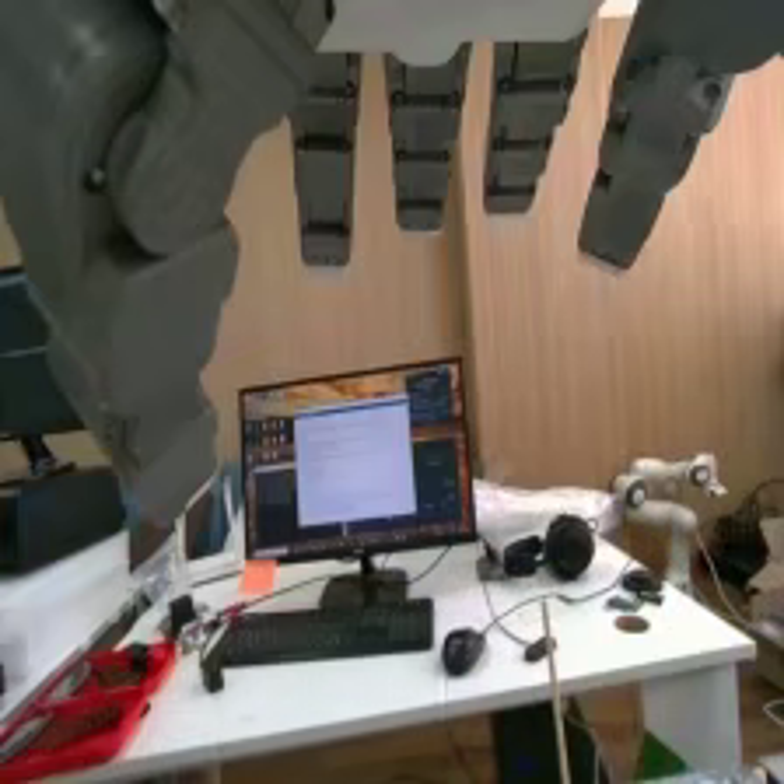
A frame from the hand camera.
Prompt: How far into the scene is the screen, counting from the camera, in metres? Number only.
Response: 1.100

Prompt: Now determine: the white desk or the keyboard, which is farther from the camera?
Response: keyboard

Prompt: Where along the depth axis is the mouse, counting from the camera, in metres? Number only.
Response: 0.791

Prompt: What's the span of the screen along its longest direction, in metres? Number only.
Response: 0.518

